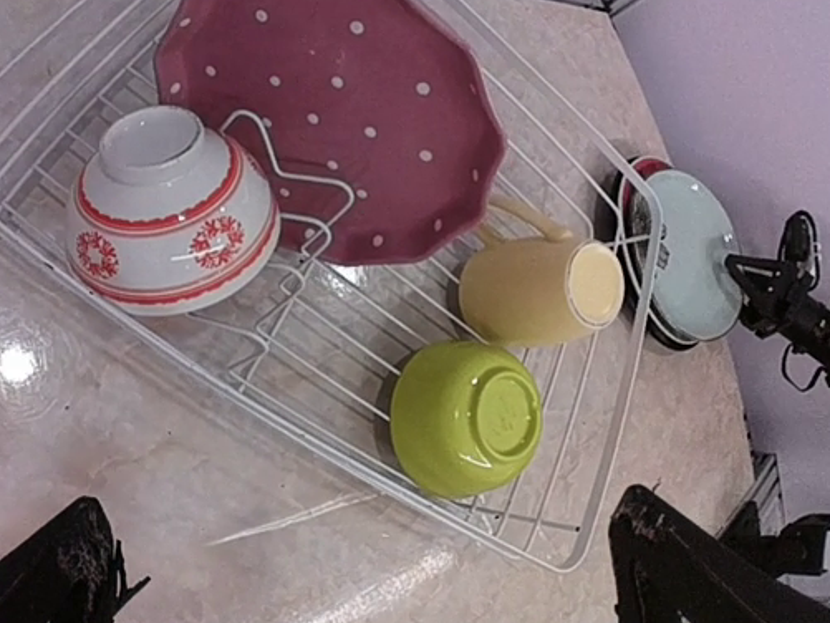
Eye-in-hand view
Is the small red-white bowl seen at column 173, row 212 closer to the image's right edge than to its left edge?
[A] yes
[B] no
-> B
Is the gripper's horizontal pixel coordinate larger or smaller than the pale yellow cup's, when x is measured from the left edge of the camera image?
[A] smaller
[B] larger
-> A
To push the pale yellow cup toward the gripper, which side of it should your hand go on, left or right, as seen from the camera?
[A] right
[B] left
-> A
